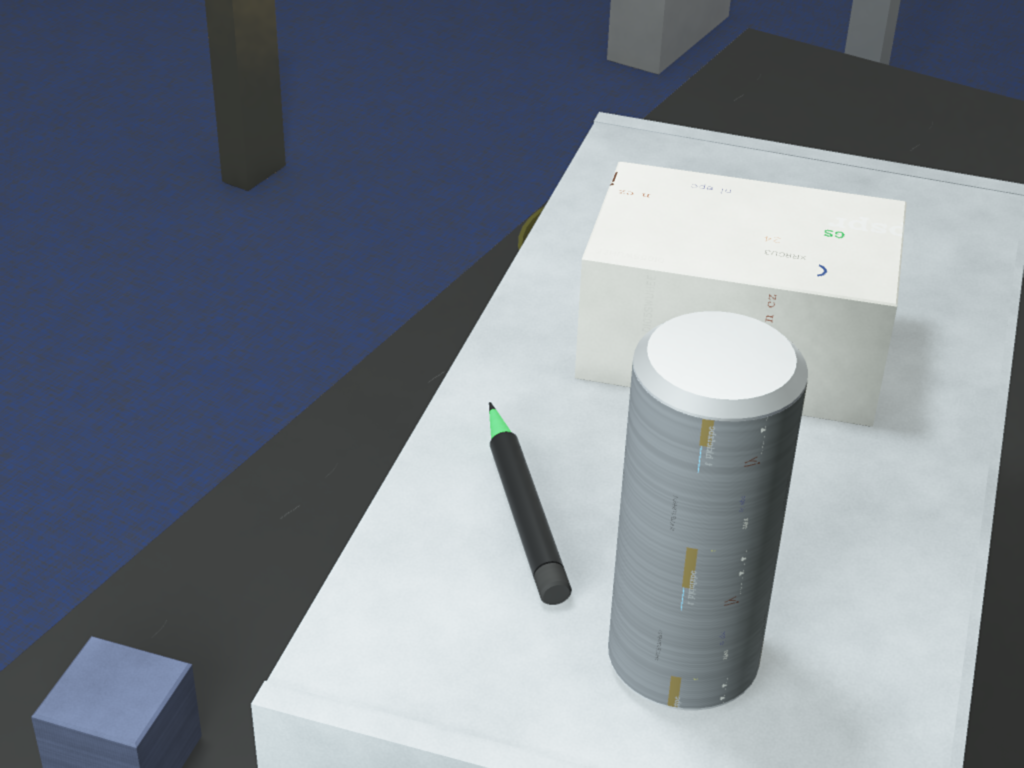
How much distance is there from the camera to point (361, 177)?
314.0cm

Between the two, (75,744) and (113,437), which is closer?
(75,744)

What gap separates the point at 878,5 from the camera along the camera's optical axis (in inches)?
118.81

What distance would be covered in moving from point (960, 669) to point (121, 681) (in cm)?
40.4

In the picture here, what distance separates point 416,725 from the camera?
54.7 cm

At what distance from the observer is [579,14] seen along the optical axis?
147.69 inches

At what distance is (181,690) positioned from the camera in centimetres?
78.7

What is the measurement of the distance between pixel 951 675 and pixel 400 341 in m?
0.591

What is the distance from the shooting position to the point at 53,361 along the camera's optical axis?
104.24 inches

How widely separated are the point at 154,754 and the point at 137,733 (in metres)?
0.022

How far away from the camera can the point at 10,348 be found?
2.673 metres

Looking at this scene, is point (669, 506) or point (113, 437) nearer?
point (669, 506)

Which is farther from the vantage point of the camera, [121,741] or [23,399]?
[23,399]

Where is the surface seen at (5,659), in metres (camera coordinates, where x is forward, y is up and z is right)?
(2.131, -0.360, -0.662)

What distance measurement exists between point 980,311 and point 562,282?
19.3 centimetres

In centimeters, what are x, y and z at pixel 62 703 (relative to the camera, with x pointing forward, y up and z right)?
(76.9, -15.1, -21.2)

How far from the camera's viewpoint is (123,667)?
788 mm
